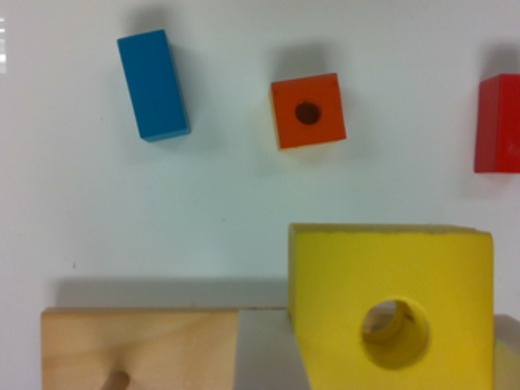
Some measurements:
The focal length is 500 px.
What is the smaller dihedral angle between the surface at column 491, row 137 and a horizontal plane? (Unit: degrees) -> 84
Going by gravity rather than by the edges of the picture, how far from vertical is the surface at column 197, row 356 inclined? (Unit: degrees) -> 88
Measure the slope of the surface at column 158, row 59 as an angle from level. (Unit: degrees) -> 1
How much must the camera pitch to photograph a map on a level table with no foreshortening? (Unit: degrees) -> 3
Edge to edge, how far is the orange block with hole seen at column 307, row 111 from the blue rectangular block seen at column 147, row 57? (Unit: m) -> 0.052
